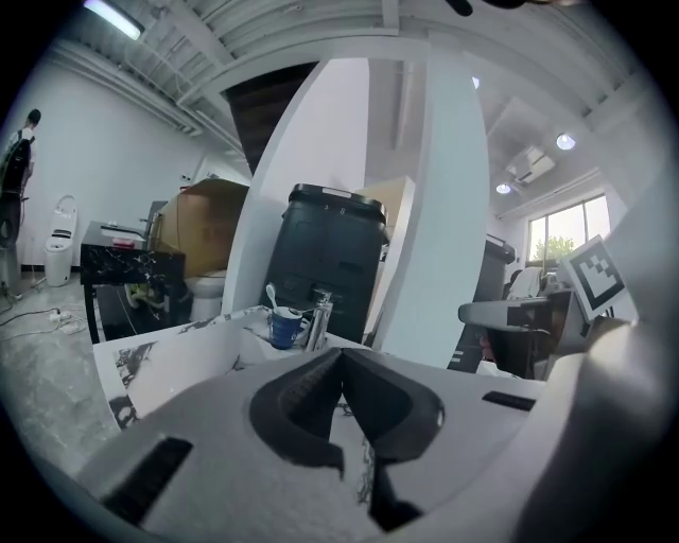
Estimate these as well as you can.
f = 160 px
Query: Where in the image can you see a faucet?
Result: column 318, row 319
